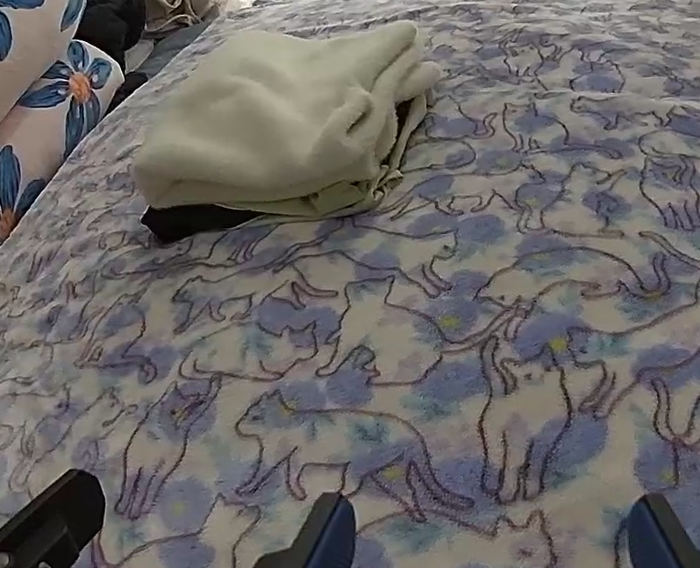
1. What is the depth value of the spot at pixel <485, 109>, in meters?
0.587
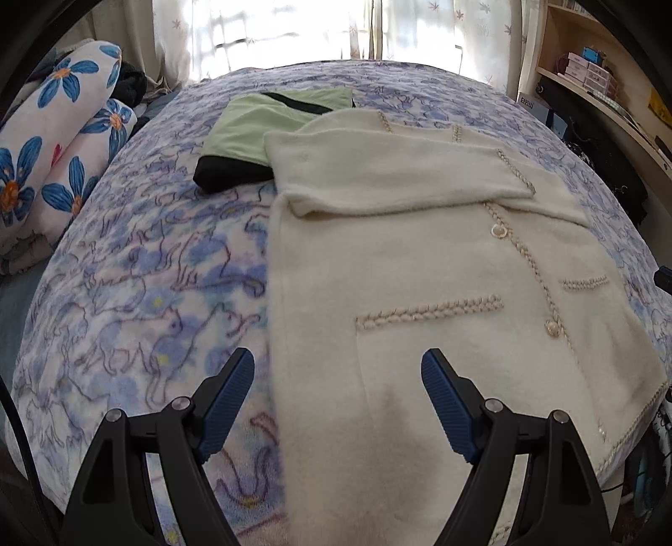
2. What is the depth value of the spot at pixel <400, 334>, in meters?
0.213
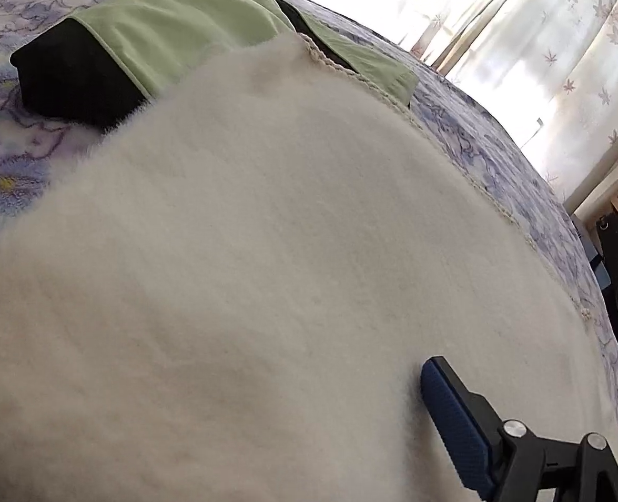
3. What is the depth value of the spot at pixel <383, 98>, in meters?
0.217
